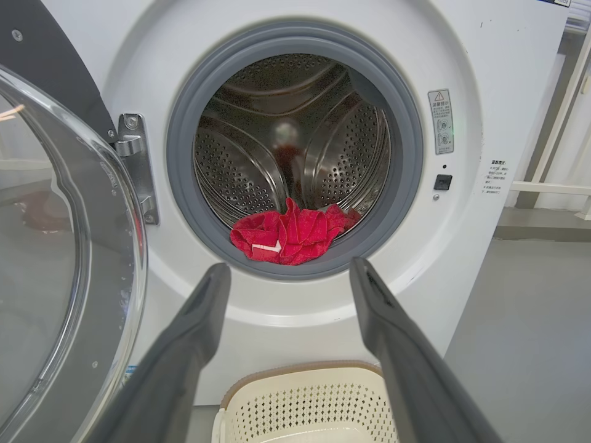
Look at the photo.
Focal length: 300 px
What's the depth to the spot at pixel (530, 88)?
[1] 212mm [2] 333mm [3] 86mm [4] 135mm
Answer:
2
What's nearer the camera in this picture, the clothes at (289, 237) or the spot at pixel (132, 259)?
[1] the spot at pixel (132, 259) [2] the clothes at (289, 237)
Answer:
1
Estimate the distance that separates the spot at pixel (444, 215) and the basket at (305, 393).
[1] 349mm [2] 164mm [3] 77mm
Answer:
1
What's the 3D distance the spot at pixel (234, 63) to the clothes at (289, 237)?
[1] 1183mm [2] 543mm [3] 114mm [4] 249mm
Answer:
4
What is the Euclidean distance between the spot at pixel (291, 237) and the spot at pixel (239, 356)?
[1] 817mm [2] 200mm [3] 1649mm [4] 404mm
Answer:
2
For this image, determine the depth of the basket at (305, 393).
[1] 170mm [2] 824mm [3] 288mm [4] 487mm
Answer:
4
Is the spot at pixel (229, 349) less than 200mm from the camera?
[1] No [2] Yes
Answer:
1
